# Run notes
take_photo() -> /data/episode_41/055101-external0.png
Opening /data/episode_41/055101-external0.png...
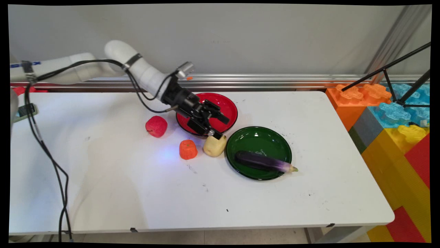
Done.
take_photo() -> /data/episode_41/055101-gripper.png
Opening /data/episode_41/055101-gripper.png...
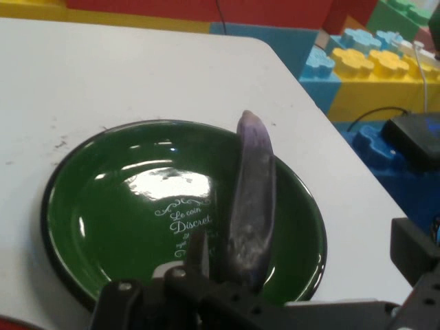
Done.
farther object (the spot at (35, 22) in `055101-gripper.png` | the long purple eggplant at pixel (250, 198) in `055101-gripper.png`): The spot at (35, 22) in `055101-gripper.png`
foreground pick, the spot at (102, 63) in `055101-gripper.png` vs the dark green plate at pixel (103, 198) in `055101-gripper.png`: The dark green plate at pixel (103, 198) in `055101-gripper.png`
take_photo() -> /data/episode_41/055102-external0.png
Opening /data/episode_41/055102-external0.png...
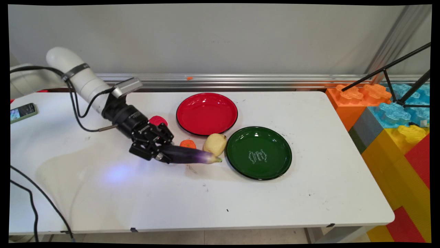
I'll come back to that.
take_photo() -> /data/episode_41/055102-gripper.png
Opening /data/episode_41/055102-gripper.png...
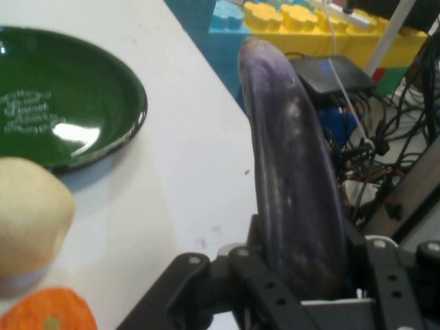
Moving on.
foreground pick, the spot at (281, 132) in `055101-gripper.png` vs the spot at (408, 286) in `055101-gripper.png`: The spot at (408, 286) in `055101-gripper.png`
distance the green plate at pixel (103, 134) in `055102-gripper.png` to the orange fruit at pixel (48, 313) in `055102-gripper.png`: 213 mm
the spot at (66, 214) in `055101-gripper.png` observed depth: 322 mm
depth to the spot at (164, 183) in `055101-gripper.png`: 384 mm
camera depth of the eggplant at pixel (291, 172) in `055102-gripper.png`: 160 mm
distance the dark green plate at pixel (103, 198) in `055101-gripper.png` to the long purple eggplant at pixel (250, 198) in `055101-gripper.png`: 125 mm
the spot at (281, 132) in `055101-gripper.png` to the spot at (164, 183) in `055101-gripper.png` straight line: 184 mm
